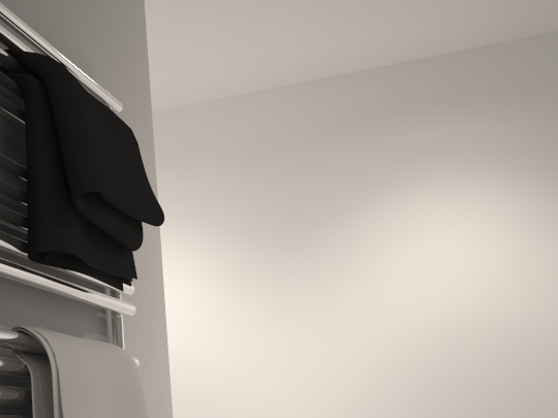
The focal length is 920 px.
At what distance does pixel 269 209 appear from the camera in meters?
3.15

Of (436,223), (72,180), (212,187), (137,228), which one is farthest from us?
(212,187)

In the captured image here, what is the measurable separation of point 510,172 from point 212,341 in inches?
44.4

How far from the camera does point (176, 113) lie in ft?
10.9

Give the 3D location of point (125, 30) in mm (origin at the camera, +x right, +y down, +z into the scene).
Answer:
(-303, -353, 1805)

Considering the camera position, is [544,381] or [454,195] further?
[454,195]

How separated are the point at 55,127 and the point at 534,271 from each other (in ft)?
6.59

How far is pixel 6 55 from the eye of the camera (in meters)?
1.22

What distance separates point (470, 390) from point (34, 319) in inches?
74.1

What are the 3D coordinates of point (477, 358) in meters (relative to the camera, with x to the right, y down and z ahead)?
(0.62, 0.47, 2.86)

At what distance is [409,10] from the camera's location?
280 cm

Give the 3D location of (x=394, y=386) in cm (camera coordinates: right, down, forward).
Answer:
(36, 56, 290)

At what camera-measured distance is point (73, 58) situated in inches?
60.6

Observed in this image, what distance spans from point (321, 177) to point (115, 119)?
1.79 meters

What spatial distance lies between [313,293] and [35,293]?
72.1 inches

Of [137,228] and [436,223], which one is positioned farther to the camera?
[436,223]

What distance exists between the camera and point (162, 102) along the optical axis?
3.28 m

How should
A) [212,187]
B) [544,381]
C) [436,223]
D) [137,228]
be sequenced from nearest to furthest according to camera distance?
[137,228] → [544,381] → [436,223] → [212,187]

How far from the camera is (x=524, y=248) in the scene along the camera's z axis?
2.91 meters

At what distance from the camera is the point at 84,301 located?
1344 mm

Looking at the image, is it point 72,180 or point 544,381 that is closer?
point 72,180

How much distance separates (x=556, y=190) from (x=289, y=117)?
0.92m

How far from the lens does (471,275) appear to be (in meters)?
2.93
